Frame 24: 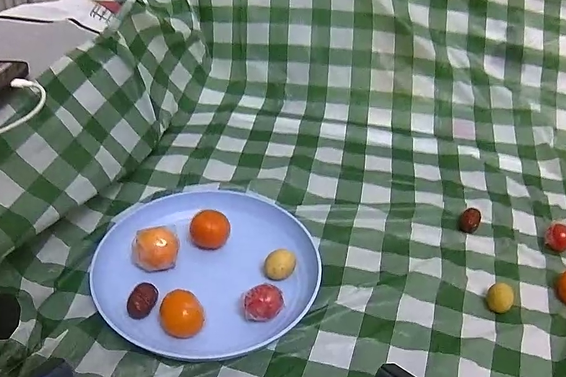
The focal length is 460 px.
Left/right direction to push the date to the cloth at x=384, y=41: right.
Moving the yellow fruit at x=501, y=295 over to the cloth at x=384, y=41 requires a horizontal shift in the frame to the left.
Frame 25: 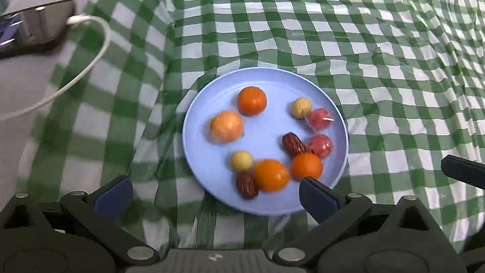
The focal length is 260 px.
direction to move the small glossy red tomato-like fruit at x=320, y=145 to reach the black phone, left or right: left
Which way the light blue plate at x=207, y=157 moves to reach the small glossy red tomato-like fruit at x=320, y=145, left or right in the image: right.
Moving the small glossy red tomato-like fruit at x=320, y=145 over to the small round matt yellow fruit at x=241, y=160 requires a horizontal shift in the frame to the left.
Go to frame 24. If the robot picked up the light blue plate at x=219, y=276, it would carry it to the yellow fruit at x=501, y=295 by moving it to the right in the frame.
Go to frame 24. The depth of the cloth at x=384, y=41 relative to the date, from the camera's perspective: farther.
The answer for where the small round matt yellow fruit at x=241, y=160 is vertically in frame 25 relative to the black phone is down.
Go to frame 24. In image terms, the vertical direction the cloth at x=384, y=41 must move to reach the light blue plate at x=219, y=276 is down.
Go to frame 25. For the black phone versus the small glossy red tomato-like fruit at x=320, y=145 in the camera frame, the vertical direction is up.
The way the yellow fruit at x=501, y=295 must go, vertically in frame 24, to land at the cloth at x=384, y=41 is up.
